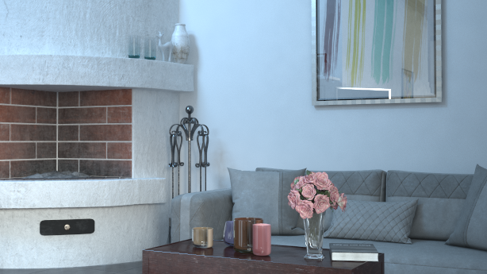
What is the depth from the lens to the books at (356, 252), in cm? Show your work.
Edge pixels: (330, 252), (378, 252)
Physical size across the line of sight ≈ 19.2 cm
Apparent size = 378 - 330 = 48 px
Focal length ≈ 700 px
Depth = focal length × physical size / apparent size = 700 × 19.2 / 48 = 280.0 cm
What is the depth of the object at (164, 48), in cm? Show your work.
Edge pixels: (162, 33), (162, 61)
Physical size across the line of sight ≈ 22.9 cm
Apparent size = 61 - 33 = 28 px
Depth = focal length × physical size / apparent size = 700 × 22.9 / 28 = 572.5 cm
